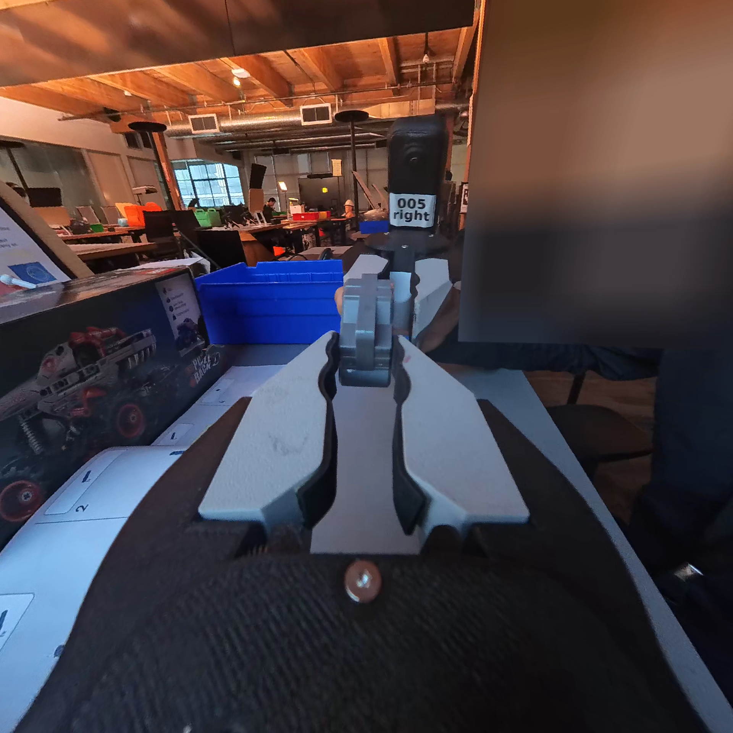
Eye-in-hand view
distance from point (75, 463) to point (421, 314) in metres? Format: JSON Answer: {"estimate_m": 0.258}
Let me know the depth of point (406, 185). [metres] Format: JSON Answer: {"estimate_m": 0.252}
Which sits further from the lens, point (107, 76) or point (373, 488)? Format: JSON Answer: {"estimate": "point (107, 76)"}
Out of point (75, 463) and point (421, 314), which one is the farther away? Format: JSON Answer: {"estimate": "point (75, 463)"}
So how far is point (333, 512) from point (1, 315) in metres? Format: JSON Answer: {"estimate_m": 0.246}
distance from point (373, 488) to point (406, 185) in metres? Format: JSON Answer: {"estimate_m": 0.244}
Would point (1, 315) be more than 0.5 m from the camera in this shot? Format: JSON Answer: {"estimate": false}
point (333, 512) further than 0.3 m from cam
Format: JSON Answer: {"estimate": false}
